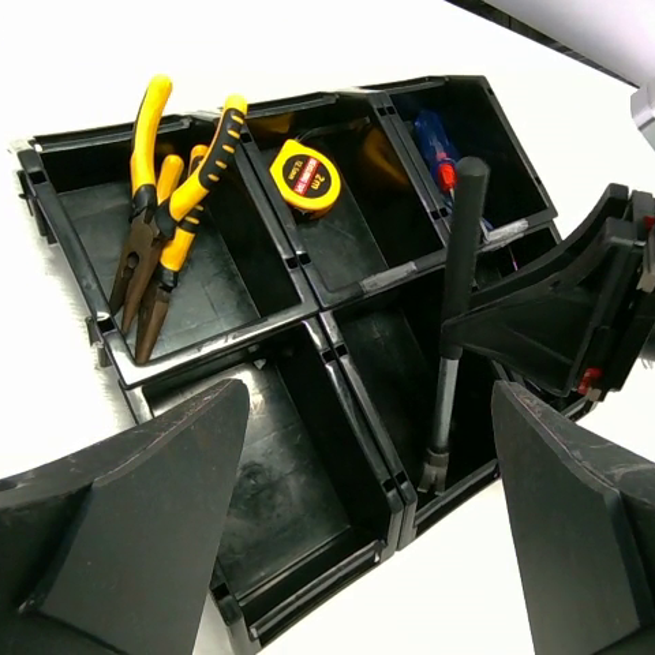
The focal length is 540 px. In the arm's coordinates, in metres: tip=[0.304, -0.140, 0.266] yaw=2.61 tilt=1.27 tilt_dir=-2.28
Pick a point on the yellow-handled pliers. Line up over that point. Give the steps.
Yellow-handled pliers: at (156, 214)
Going straight down, the gripper lands at: (197, 464)
Gap right in the image ≈ -0.053 m
Gap up in the image ≈ 0.143 m
Image right, in the arm's axes = (cos(yaw), sin(yaw)) = (cos(2.61), sin(2.61)) = (-0.862, 0.507)
Image up, in the arm's axes = (-sin(yaw), cos(yaw)) = (-0.507, -0.862)
Move = gap right × image right + gap up × image up = -0.053 × (-0.862, 0.507) + 0.143 × (-0.507, -0.862) = (-0.027, -0.150) m
Goal = tip + move = (0.304, -0.140) + (-0.027, -0.150) = (0.277, -0.290) m
Length of the move = √((-0.027)² + (-0.150)²) = 0.152 m
Lined up before the move (within 0.02 m)? 0.152 ≥ 0.02, so no
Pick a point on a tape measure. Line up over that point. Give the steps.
Tape measure: at (304, 173)
Going straight down, the gripper lands at: (197, 464)
Gap right in the image ≈ 0.049 m
Gap up in the image ≈ 0.224 m
Image right, in the arm's axes = (cos(yaw), sin(yaw)) = (cos(2.61), sin(2.61)) = (-0.862, 0.507)
Image up, in the arm's axes = (-sin(yaw), cos(yaw)) = (-0.507, -0.862)
Move = gap right × image right + gap up × image up = 0.049 × (-0.862, 0.507) + 0.224 × (-0.507, -0.862) = (-0.156, -0.168) m
Goal = tip + move = (0.304, -0.140) + (-0.156, -0.168) = (0.148, -0.308) m
Length of the move = √((-0.156)² + (-0.168)²) = 0.229 m
Lined up before the move (within 0.02 m)? 0.229 ≥ 0.02, so no
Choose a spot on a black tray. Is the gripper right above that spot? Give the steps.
Black tray: at (243, 289)
Going straight down, the gripper lands at: (197, 464)
Gap right in the image ≈ 0.017 m
Gap up in the image ≈ 0.127 m
Image right, in the arm's axes = (cos(yaw), sin(yaw)) = (cos(2.61), sin(2.61)) = (-0.862, 0.507)
Image up, in the arm's axes = (-sin(yaw), cos(yaw)) = (-0.507, -0.862)
Move = gap right × image right + gap up × image up = 0.017 × (-0.862, 0.507) + 0.127 × (-0.507, -0.862) = (-0.079, -0.101) m
Goal = tip + move = (0.304, -0.140) + (-0.079, -0.101) = (0.225, -0.241) m
Length of the move = √((-0.079)² + (-0.101)²) = 0.128 m
Lined up (within 0.02 m)? 0.128 ≥ 0.02, so no
